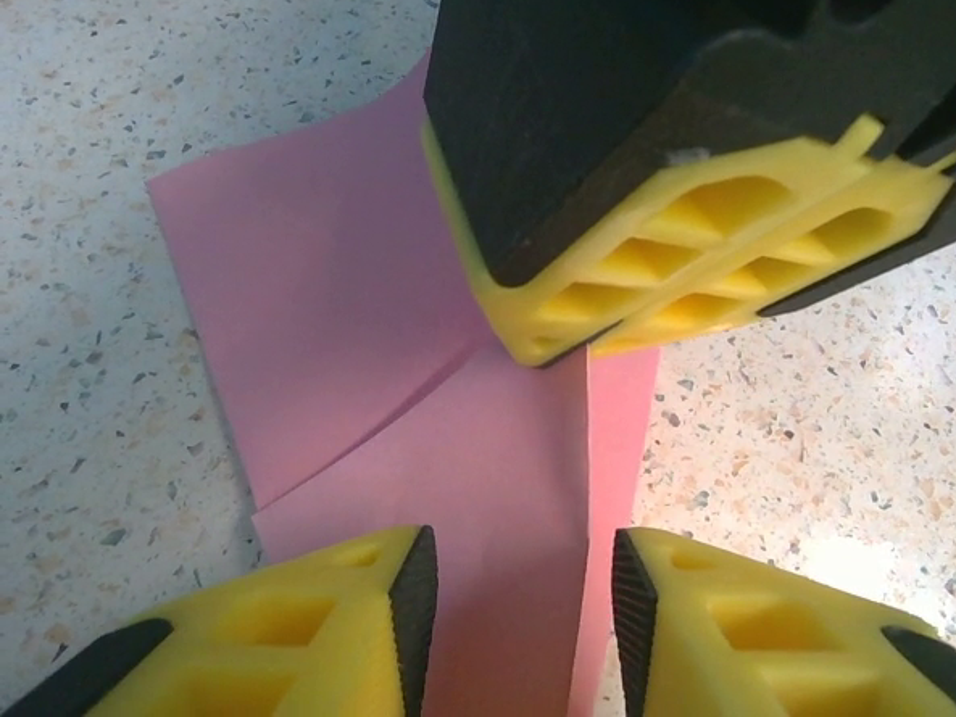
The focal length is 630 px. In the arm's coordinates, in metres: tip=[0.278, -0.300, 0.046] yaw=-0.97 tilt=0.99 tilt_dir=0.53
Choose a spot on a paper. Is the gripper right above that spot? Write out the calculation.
Paper: at (381, 411)
Where the gripper would land: (506, 590)
Gap right in the image ≈ -0.029 m
Gap up in the image ≈ 0.036 m
Image right, in the arm's axes = (cos(yaw), sin(yaw)) = (cos(-0.97), sin(-0.97)) = (0.565, -0.825)
Image up, in the arm's axes = (-sin(yaw), cos(yaw)) = (0.825, 0.565)
Move = gap right * image right + gap up * image up = -0.029 * (0.565, -0.825) + 0.036 * (0.825, 0.565) = (0.013, 0.044) m
Goal = tip + move = (0.278, -0.300) + (0.013, 0.044) = (0.291, -0.256) m
Distance to move = sqrt(0.013^2 + 0.044^2) = 0.046 m
Lined up (within 0.02 m)? 0.046 >= 0.02, so no
